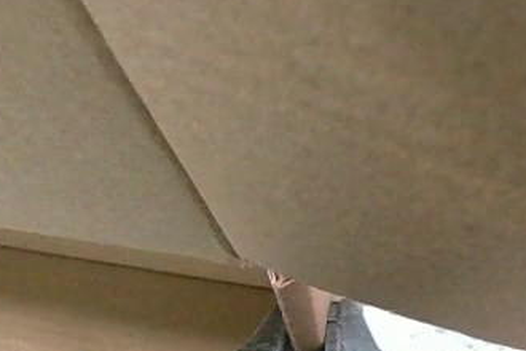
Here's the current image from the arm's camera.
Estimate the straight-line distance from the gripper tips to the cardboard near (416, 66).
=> around 10.3 cm
